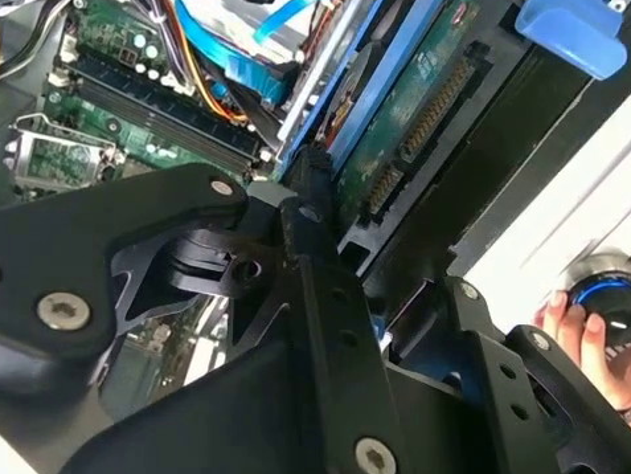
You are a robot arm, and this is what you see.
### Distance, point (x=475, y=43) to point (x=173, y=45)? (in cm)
about 22.9 cm

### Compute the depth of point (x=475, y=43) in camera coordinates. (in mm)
about 104 mm

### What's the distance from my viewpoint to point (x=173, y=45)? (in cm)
about 29.3 cm

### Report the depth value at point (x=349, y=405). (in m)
about 0.069 m

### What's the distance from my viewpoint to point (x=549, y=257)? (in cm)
about 44.9 cm

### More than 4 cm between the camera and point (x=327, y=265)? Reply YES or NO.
YES

